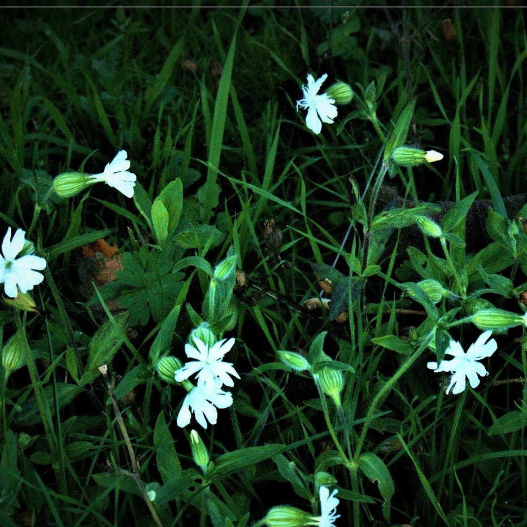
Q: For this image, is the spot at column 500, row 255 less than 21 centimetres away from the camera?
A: nope
